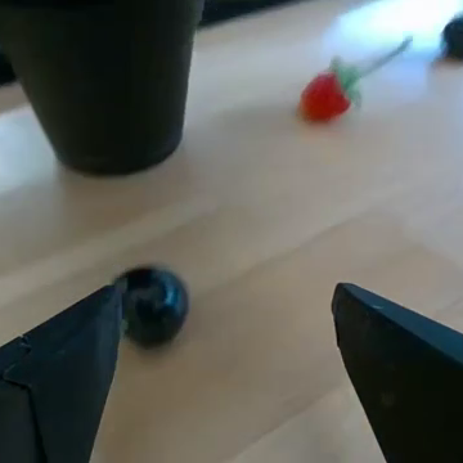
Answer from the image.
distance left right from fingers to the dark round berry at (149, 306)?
left by 1.9 cm
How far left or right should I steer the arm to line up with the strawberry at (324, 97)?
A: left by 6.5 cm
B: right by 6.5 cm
B: right by 6.5 cm
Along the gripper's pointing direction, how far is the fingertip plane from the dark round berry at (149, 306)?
1.5 cm
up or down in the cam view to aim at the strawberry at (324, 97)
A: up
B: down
A: up
